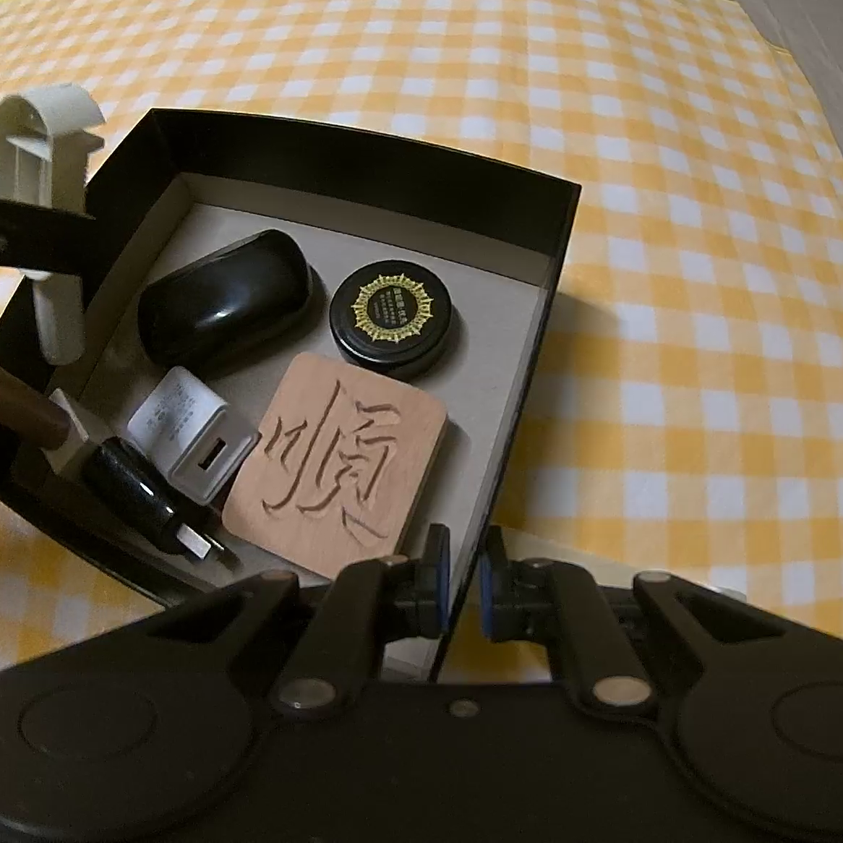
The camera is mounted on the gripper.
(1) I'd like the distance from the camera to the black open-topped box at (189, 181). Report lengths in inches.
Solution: 8.8 inches.
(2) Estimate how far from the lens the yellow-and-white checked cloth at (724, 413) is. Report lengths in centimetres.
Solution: 22.2 centimetres.
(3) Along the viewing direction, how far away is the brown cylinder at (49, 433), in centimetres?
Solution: 14.7 centimetres.
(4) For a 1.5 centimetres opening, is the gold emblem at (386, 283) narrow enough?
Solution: Nope.
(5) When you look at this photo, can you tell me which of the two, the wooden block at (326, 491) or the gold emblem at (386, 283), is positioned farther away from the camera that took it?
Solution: The gold emblem.
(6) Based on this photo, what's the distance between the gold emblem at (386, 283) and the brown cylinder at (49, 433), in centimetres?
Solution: 14.4 centimetres.
